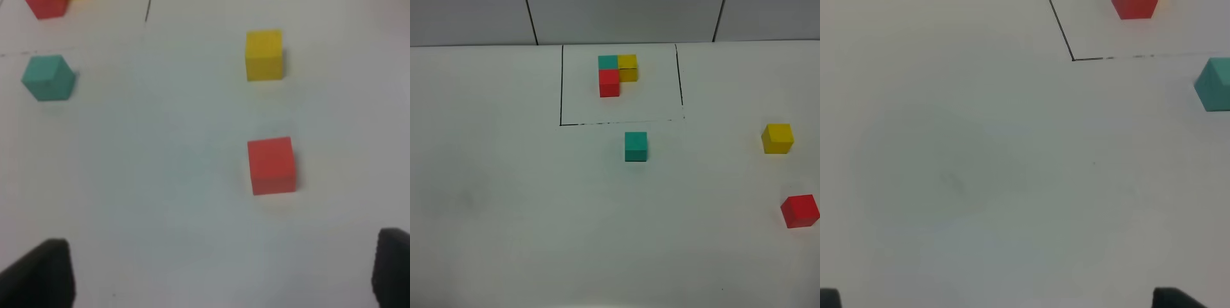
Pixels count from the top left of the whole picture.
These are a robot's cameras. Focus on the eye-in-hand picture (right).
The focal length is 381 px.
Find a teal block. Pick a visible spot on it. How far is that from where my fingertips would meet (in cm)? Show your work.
Where the fingertips would meet: at (1000, 298), depth: about 11.7 cm
Teal block: at (1216, 84), depth: about 43.2 cm
Forward = object depth - fingertip depth = 43.2 - 11.7 = 31.5 cm
Right of the fingertips: about 25.6 cm
Down from the fingertips: about -13.3 cm
Total distance = sqrt(forward^2 + right^2 + down^2) = sqrt(31.5^2 + 25.6^2 + (-13.3)^2) = 42.7 cm
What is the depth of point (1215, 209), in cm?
37.6
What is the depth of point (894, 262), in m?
0.333
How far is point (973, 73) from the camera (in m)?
0.469
